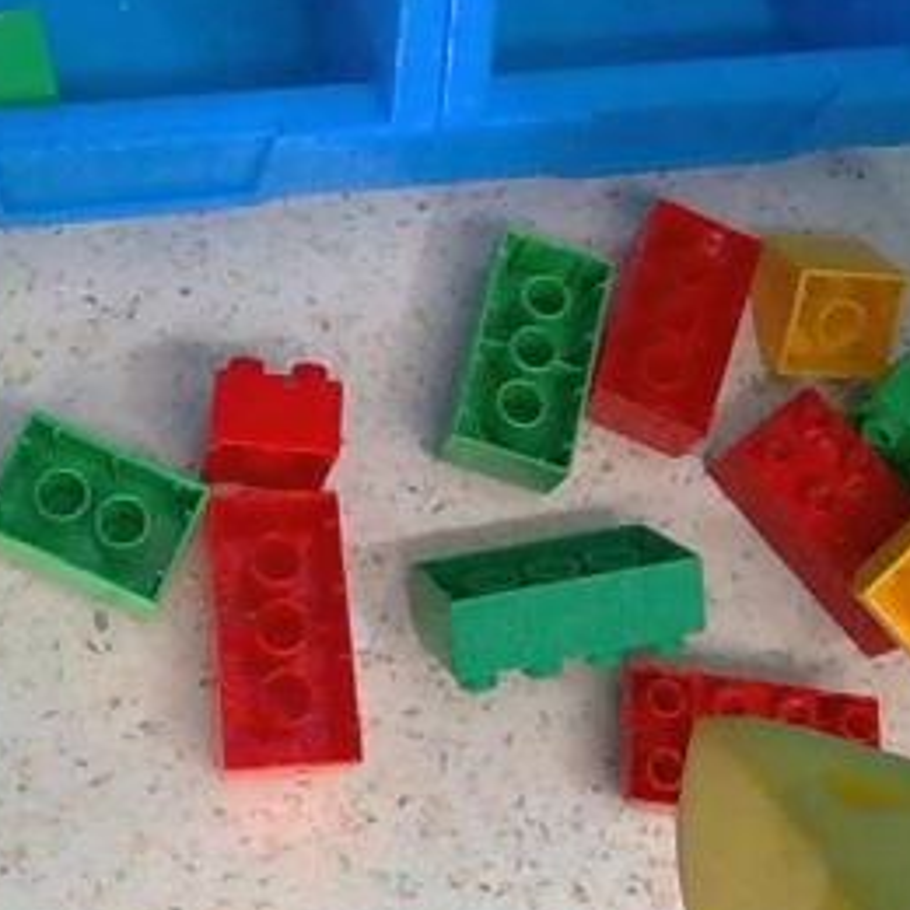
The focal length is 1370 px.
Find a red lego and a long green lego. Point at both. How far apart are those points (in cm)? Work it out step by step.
Red lego: pixel (684, 288), depth ≈ 36.9 cm
Long green lego: pixel (600, 596), depth ≈ 31.9 cm
Offset across the image ≈ 8.0 cm
Depth offset = 36.9 - 31.9 = 5.0 cm
Total distance = sqrt(offset across the image^2 + depth offset^2) = sqrt(8.0^2 + 5.0^2) = 9.4 cm
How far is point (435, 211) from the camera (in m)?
0.395
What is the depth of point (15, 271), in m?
0.371
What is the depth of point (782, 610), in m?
0.356
